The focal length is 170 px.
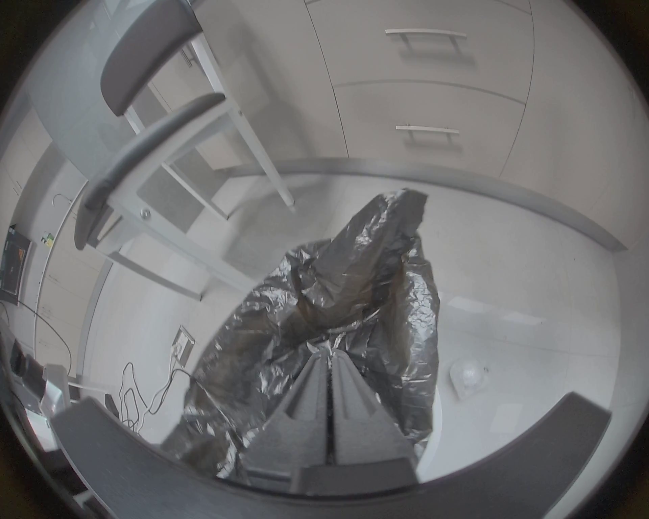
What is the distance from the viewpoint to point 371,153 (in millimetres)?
466

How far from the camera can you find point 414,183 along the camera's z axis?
1.759 ft

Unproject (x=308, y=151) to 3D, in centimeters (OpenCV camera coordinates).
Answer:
(-5.9, -37.3, 54.4)

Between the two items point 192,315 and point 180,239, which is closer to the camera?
point 180,239

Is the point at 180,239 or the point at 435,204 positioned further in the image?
the point at 435,204

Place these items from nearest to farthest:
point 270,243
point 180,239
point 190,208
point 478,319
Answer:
point 180,239
point 478,319
point 270,243
point 190,208

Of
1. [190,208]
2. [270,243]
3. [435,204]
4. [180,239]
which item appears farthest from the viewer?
[190,208]

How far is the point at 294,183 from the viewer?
0.71 meters

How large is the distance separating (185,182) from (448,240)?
35.09 inches

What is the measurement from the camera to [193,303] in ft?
1.80

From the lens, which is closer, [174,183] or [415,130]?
[415,130]

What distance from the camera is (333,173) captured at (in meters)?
0.67

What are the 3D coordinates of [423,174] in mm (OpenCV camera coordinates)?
(324, -284, 501)

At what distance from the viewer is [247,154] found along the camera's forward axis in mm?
644

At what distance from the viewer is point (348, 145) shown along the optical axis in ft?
1.54

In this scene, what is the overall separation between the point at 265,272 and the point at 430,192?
0.60 m

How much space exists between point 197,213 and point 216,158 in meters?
0.32

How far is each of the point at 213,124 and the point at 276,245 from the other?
397 millimetres

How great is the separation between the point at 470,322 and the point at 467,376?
127 millimetres

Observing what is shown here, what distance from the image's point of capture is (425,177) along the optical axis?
51.1 cm

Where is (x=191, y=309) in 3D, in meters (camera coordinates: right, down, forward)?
(-0.497, 0.183, 0.540)

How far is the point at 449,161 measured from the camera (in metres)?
0.37

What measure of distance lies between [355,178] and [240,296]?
578 mm
